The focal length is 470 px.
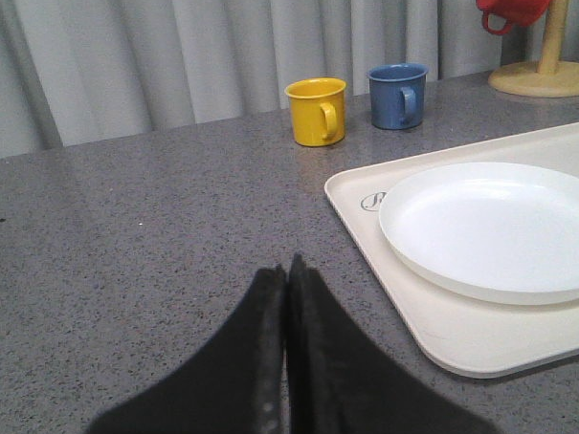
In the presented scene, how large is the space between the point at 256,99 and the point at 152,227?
351 millimetres

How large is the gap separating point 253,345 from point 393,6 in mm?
752

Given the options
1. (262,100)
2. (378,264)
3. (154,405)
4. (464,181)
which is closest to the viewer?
(154,405)

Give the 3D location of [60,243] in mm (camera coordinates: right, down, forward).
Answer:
(-224, 25, 464)

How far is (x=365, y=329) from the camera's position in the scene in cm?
32.8

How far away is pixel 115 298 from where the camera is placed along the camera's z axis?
0.38 metres

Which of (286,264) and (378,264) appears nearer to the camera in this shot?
(378,264)

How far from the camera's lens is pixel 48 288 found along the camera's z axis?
0.40 metres

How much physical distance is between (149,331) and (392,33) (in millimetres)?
613

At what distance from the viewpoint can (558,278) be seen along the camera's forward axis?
0.33 metres

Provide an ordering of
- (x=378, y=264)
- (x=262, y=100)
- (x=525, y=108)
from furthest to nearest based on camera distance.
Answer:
(x=262, y=100)
(x=525, y=108)
(x=378, y=264)

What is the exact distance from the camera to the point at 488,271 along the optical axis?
13.75 inches

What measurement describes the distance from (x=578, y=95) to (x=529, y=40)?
0.641 feet

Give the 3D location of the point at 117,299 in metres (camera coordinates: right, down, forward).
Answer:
(-0.136, 0.065, 0.377)

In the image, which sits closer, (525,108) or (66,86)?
(525,108)

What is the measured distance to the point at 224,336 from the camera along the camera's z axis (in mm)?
86

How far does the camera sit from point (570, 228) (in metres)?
0.38

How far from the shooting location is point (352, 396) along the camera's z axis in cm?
6.7

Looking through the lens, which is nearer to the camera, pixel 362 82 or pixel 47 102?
pixel 47 102

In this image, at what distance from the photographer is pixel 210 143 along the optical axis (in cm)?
65.1

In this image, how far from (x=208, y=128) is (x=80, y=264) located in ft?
1.11

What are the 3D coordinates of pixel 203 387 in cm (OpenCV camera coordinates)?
(-1.2, 2.4, 6.8)

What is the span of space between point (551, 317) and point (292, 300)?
0.26 meters
